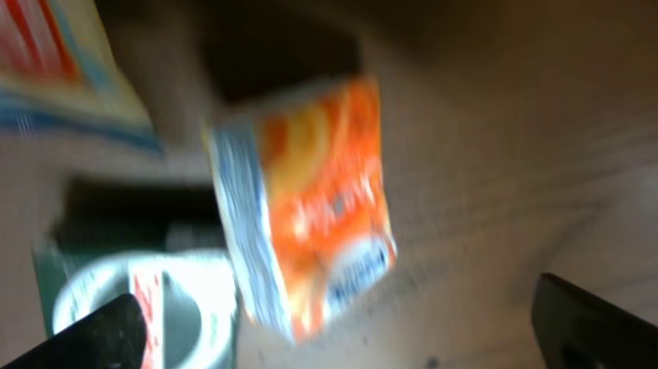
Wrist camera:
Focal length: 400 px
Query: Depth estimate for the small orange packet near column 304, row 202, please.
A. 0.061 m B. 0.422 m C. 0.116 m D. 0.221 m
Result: C. 0.116 m
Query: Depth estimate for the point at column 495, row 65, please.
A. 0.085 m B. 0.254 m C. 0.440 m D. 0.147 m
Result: D. 0.147 m
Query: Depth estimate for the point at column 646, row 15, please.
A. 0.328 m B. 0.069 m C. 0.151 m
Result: C. 0.151 m
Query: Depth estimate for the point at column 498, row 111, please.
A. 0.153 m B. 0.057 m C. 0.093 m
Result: A. 0.153 m
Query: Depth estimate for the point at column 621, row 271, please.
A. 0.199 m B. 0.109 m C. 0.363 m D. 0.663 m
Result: A. 0.199 m
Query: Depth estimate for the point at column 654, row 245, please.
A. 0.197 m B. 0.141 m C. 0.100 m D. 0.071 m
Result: A. 0.197 m
